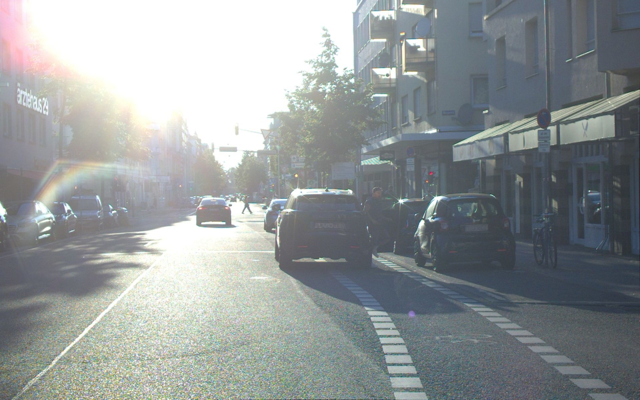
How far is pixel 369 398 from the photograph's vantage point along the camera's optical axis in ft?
28.7

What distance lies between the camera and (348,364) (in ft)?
35.0

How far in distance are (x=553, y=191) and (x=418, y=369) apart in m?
22.0

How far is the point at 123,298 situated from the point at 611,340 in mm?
7731

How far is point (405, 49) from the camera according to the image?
200ft

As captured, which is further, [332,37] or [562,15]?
[332,37]

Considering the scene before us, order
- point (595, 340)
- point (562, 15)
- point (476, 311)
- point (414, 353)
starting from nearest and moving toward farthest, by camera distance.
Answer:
point (414, 353)
point (595, 340)
point (476, 311)
point (562, 15)

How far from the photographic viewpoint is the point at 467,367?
34.1 ft

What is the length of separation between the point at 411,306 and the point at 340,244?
6.91 metres

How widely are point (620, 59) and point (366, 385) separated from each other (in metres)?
16.4

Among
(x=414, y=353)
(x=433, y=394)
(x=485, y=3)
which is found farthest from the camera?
(x=485, y=3)

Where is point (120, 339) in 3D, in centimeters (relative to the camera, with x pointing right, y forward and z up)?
(-210, 1218, -153)

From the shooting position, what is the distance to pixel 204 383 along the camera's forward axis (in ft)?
30.5

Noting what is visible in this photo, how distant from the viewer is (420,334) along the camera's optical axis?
506 inches

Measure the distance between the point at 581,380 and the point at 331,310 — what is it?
619 cm

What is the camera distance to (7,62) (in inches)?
1960

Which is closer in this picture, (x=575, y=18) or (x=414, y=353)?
(x=414, y=353)

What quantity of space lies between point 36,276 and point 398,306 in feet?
30.5

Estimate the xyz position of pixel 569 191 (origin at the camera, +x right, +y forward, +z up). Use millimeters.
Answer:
(6760, 30733, 129)

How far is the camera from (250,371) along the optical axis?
32.9 ft

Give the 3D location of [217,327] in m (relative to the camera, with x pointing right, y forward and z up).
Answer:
(-1.17, 13.32, -1.52)

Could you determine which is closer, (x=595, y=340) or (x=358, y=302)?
(x=595, y=340)

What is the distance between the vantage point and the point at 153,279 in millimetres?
20572
